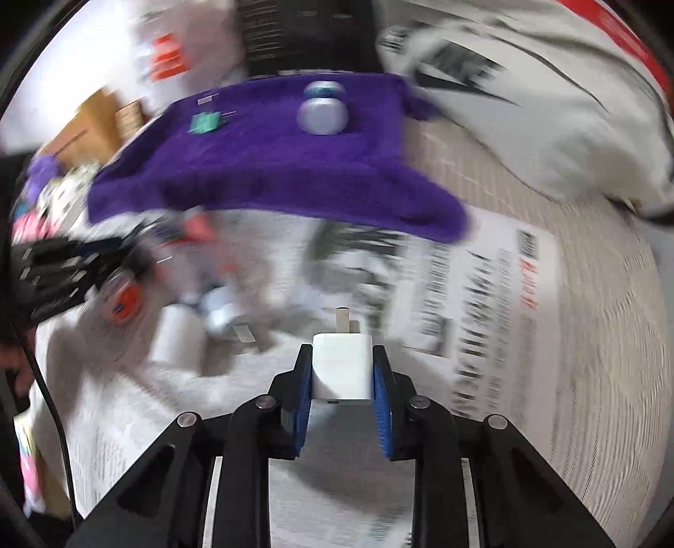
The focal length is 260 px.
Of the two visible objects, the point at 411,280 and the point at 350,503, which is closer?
the point at 350,503

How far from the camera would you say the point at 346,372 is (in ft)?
0.328

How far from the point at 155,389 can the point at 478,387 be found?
18.0 centimetres

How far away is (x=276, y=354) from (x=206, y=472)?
7.9 centimetres

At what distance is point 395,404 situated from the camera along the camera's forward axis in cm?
7.7

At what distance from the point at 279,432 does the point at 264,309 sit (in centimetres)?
8.6

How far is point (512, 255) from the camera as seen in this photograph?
0.142m

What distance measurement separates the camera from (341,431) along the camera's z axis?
0.109 m

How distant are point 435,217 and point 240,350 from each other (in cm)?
13.6

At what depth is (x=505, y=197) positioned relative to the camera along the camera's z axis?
0.591 ft

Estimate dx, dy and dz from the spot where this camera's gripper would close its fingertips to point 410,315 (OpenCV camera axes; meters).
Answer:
(0.036, -0.021, 0.007)

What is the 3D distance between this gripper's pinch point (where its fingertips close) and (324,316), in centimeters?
2.5

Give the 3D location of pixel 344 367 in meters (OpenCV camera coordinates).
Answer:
(0.001, 0.032, 0.101)

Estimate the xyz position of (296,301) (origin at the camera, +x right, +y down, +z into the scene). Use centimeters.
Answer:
(-2.6, 0.8, 14.5)

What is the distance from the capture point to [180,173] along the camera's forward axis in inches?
6.15

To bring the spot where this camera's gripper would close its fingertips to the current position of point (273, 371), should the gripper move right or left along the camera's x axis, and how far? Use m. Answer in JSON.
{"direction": "left", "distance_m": 0.037}

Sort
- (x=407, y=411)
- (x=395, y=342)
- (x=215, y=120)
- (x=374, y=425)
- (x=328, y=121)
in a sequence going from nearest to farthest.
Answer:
(x=407, y=411), (x=374, y=425), (x=395, y=342), (x=328, y=121), (x=215, y=120)

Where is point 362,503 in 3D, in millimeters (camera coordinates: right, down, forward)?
(9, 98, 87)

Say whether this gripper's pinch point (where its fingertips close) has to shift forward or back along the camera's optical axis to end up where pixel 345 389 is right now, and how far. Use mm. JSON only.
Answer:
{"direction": "back", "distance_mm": 32}

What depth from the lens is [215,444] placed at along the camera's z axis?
63 mm

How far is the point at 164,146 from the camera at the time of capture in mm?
247

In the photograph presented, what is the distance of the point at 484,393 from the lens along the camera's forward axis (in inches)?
4.44

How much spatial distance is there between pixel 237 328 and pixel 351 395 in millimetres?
67

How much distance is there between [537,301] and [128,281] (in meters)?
0.271

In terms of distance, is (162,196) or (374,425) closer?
(374,425)

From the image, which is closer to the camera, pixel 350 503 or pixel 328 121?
pixel 350 503

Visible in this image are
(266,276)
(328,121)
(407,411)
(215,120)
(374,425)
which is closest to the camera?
(407,411)
